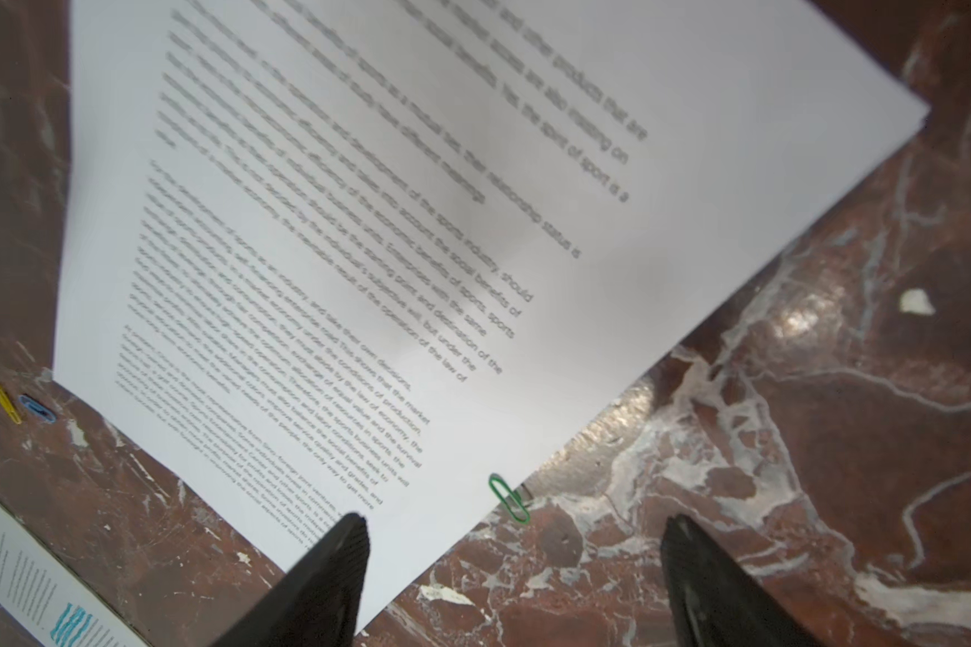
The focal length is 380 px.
[request] Estimate how much forward motion is left before the fingertips come level with the green paperclip near x=516, y=506. In inches, please. Digits only.
[reply] 1.5
